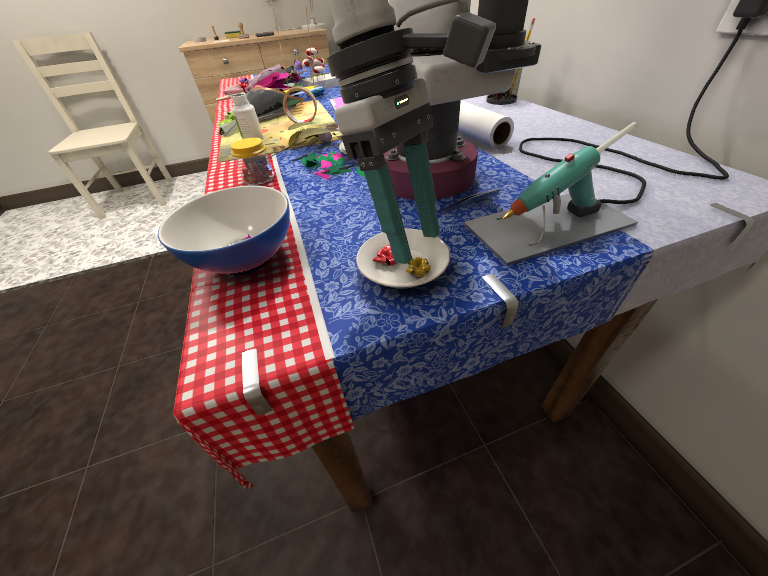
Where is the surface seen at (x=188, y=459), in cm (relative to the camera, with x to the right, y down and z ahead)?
(-60.6, 53.2, 96.9)

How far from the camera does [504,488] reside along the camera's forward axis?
85.6cm

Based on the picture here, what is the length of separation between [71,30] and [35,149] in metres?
0.867

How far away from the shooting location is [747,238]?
0.443m

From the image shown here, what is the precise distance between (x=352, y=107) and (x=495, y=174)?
1.278 feet

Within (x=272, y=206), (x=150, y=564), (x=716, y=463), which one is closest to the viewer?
(x=272, y=206)

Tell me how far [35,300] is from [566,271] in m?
2.319

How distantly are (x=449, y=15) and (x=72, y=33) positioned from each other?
285.4 cm

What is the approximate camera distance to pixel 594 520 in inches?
31.19

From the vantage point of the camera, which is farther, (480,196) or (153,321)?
(153,321)

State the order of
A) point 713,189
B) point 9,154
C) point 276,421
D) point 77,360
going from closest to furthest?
point 276,421, point 713,189, point 77,360, point 9,154

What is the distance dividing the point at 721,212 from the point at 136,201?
303.9 cm

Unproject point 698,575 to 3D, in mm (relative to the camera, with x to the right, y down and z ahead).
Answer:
(713, 652, 709)

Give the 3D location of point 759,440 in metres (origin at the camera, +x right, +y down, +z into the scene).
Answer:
(0.758, 0.308, 0.631)

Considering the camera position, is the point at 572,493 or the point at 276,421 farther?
the point at 572,493

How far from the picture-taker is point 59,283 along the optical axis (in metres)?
1.667

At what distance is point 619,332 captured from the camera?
66.1cm

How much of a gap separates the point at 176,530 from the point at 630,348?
1318mm

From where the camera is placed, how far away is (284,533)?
0.819 meters

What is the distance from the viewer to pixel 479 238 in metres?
0.413

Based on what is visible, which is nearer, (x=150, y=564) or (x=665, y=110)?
(x=665, y=110)

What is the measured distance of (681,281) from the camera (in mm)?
458

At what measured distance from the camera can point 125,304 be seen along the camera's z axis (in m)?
1.509
